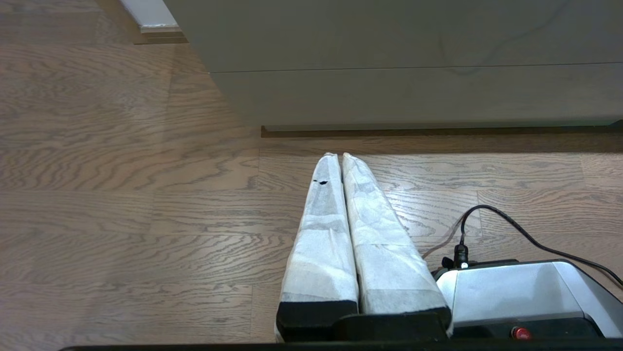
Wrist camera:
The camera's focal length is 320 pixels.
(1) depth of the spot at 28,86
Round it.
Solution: 104 cm
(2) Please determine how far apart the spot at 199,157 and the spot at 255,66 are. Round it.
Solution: 44 cm
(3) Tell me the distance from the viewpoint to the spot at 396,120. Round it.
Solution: 83 cm
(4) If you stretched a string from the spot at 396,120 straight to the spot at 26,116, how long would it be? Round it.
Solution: 115 cm
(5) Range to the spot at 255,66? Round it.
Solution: 60 cm
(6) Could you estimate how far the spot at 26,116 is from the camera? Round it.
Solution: 101 cm
